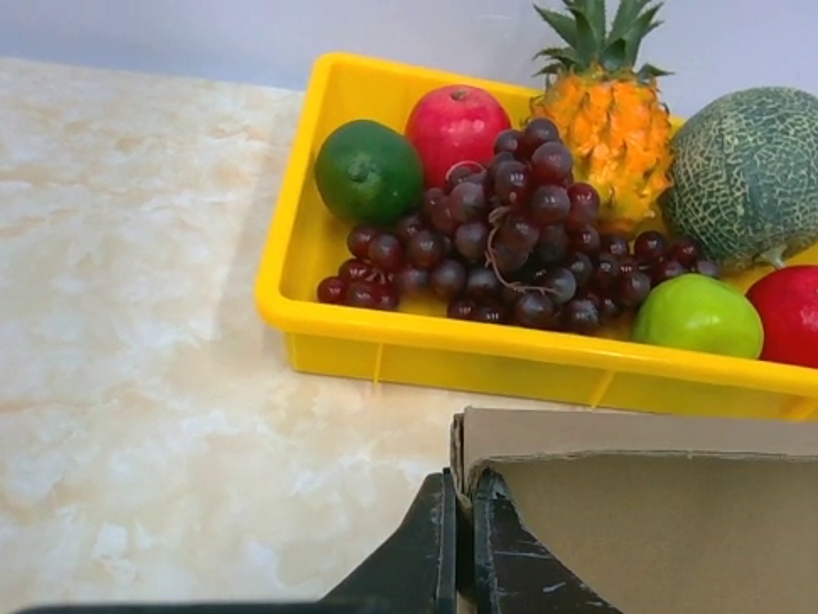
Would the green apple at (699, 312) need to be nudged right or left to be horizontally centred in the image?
Left.
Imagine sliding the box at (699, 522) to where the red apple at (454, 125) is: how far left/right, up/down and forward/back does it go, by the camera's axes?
Left 6.8 cm, up 20.8 cm and forward 24.5 cm.
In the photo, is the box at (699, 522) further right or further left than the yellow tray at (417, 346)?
Right.
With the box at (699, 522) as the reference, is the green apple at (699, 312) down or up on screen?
Up.
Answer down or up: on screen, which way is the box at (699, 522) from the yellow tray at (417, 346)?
Down.
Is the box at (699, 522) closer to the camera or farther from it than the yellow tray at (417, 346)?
Closer.
